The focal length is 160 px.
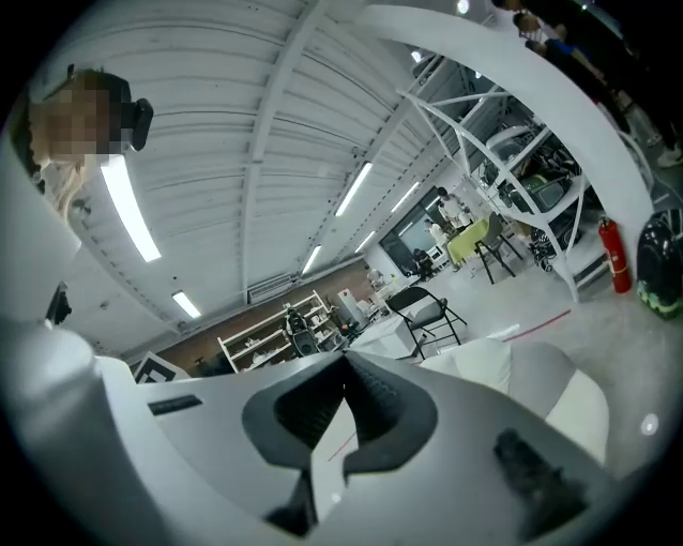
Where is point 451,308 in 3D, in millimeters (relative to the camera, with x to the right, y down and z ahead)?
(1726, 570, 2234)

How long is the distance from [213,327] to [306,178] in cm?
483.2

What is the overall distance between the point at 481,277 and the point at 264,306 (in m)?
5.627

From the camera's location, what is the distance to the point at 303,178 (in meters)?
2.482

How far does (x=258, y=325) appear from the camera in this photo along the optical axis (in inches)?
165.71

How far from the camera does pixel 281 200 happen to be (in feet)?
8.608

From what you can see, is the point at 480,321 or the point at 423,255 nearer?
the point at 480,321

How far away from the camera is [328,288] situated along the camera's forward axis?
220.41 inches

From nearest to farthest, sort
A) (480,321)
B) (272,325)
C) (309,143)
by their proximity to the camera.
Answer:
(480,321)
(309,143)
(272,325)

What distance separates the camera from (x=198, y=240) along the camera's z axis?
2084 mm

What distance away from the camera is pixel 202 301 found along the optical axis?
3414 mm

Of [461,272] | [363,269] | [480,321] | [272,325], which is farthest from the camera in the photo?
[363,269]

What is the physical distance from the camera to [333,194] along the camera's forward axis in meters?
3.352

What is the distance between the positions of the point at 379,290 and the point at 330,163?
3.784 m

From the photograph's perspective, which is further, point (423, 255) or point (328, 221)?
point (423, 255)

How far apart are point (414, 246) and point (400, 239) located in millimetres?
536

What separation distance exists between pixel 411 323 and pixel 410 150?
4.076 meters

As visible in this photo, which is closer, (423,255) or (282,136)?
(282,136)

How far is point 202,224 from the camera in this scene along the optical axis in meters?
1.933

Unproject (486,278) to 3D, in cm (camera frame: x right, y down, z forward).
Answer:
(233.9, 10.0, 208.8)

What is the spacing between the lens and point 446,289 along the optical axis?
3159mm

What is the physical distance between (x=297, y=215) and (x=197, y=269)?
2.267 meters

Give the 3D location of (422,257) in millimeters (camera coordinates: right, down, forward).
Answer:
(2698, -518, 5060)
